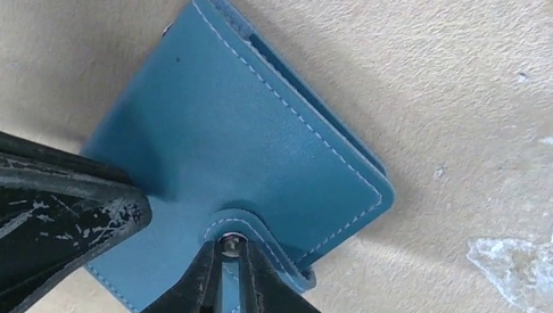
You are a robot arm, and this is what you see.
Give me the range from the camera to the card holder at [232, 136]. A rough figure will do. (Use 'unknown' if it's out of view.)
14 centimetres

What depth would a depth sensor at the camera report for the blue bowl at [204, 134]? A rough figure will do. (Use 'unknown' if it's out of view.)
unknown

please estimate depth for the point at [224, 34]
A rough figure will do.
13 centimetres

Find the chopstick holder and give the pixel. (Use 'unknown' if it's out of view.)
unknown

